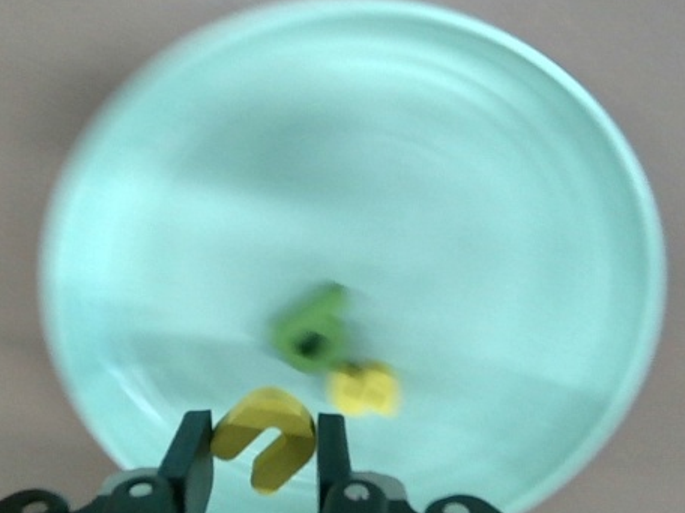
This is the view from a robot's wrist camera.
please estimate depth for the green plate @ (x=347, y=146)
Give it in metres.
I'd say 0.194 m.
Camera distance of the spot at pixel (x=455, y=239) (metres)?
The camera is 0.207 m from the spot at pixel (x=455, y=239).
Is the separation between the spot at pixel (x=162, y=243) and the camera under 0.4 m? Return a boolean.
True
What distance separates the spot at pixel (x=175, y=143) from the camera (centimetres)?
The camera is 18.3 cm from the spot at pixel (x=175, y=143).
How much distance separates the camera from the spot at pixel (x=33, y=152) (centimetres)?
Estimated at 19.3 cm.
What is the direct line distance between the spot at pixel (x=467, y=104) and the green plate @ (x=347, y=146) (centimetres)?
Around 4.1 cm, point to point.
